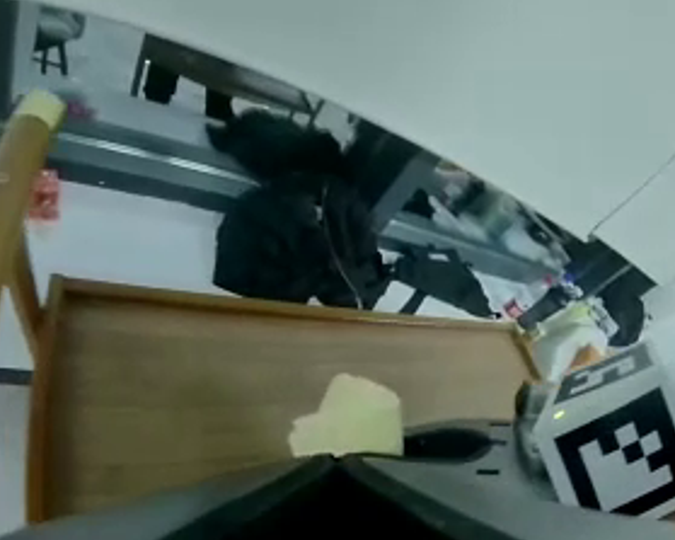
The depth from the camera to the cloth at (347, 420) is 21.6 cm.
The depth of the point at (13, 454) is 57.9 cm.
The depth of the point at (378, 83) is 58.4 cm.
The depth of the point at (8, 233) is 13.8 cm.
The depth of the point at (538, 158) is 82.3 cm.
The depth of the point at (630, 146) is 86.6 cm.
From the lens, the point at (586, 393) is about 14.5 cm away.
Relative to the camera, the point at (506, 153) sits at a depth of 78.5 cm.
